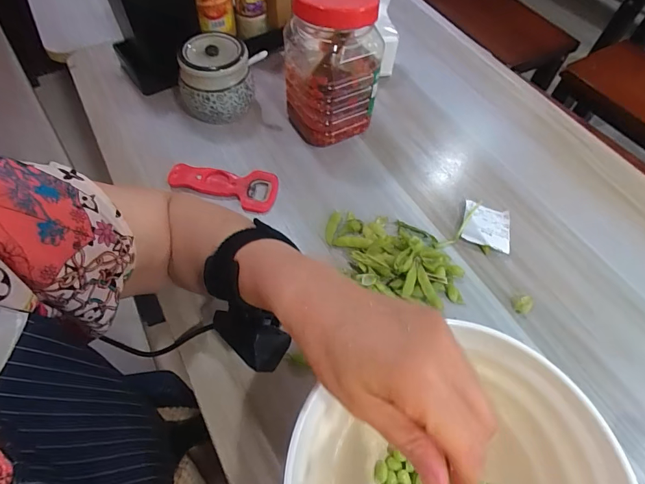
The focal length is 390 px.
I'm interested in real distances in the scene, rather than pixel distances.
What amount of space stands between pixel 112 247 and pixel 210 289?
7.1 cm

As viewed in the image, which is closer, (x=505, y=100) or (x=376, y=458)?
(x=376, y=458)

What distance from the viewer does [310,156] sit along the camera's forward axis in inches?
19.74

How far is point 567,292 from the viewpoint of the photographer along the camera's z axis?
42.5 cm

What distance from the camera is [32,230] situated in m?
0.22

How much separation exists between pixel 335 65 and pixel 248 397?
1.145ft

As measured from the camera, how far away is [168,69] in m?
0.56

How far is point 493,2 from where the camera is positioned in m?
1.21

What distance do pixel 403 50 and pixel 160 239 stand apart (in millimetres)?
502

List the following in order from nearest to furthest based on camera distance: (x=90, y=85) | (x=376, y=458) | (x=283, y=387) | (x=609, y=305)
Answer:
(x=376, y=458), (x=283, y=387), (x=609, y=305), (x=90, y=85)

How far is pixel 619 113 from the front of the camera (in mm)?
1143

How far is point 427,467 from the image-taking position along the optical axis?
179mm

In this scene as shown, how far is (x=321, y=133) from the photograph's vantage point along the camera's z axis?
490 millimetres

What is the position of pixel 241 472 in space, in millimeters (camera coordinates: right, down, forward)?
(-66, 187, 319)

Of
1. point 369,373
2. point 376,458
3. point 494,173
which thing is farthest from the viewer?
point 494,173

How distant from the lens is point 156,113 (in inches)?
21.23

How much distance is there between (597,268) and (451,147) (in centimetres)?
22.7

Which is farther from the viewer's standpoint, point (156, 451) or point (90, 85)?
point (90, 85)

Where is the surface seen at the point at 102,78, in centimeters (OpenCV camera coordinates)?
(-32.1, -23.8, 57.2)

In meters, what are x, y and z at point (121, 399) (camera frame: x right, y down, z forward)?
(-0.174, 0.137, 0.339)

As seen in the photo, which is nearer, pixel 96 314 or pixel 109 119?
pixel 96 314

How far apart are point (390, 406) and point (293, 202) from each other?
1.012ft

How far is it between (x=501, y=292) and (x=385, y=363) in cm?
27.9
